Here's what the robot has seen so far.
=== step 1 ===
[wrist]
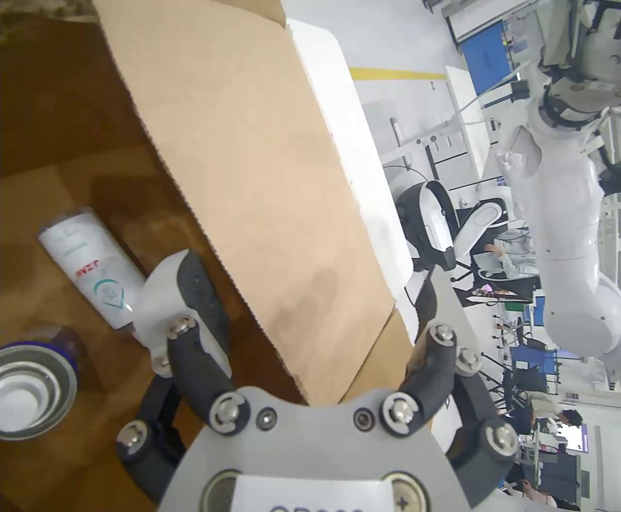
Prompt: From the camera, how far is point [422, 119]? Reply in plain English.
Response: It's 2.5 m away.

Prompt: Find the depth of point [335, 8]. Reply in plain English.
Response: 1.6 m.

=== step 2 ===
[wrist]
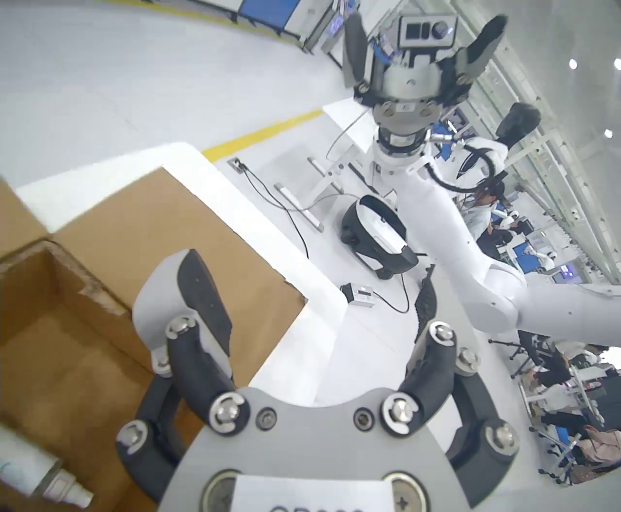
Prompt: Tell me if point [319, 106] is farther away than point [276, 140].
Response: yes

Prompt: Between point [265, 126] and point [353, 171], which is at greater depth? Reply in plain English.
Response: Looks like point [353, 171].

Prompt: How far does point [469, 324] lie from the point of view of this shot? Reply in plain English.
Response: I'd say 0.1 m.

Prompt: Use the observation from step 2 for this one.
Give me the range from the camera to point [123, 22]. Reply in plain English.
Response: 1.5 m from the camera.

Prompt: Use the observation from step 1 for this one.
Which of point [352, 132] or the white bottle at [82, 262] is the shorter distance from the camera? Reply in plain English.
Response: The white bottle at [82, 262] is nearer the lens.

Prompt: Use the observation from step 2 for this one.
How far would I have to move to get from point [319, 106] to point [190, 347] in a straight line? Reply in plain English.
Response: Around 3.7 m.

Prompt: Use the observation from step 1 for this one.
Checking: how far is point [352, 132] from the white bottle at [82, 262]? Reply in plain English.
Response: Roughly 0.5 m.

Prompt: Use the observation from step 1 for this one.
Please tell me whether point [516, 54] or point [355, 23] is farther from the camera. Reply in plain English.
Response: Probably point [516, 54].

